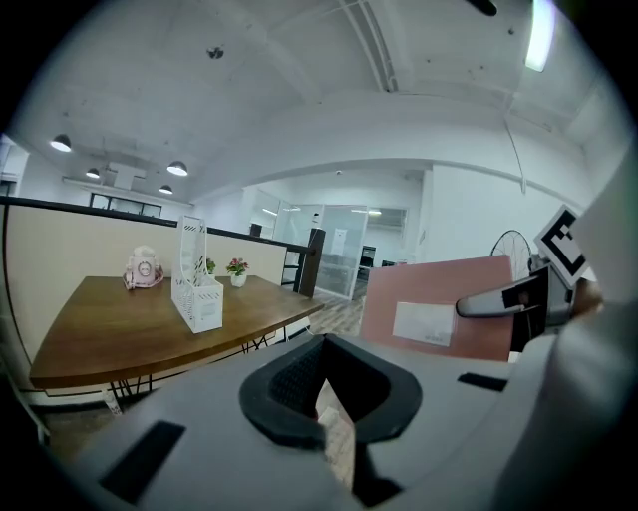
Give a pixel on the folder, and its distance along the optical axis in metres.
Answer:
(440, 318), 0.171 metres

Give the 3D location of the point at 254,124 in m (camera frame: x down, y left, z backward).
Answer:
(-2.996, 1.486, -2.556)

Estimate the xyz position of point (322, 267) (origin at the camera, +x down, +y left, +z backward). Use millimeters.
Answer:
(264, -37, -3861)

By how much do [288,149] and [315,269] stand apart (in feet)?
6.512

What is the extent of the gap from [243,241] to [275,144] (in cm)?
241.2

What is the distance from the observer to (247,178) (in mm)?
2638

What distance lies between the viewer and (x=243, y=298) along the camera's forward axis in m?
0.602

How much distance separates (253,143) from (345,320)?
4.003 meters

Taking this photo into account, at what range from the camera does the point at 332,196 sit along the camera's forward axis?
3.853m

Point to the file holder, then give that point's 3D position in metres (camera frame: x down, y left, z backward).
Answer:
(195, 299), at (0.102, 0.302, -0.296)

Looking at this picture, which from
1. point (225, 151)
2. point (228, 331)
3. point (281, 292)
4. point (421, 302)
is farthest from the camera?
point (225, 151)

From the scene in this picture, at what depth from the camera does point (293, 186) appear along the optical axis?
4508mm

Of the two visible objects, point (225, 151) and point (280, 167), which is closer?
point (280, 167)

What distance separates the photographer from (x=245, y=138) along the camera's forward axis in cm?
288.7

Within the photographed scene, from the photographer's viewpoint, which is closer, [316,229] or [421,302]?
[421,302]

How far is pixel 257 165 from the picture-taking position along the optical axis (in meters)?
2.509

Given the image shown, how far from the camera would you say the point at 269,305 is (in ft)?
1.953

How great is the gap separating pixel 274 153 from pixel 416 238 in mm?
3146

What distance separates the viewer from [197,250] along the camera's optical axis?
0.440 metres
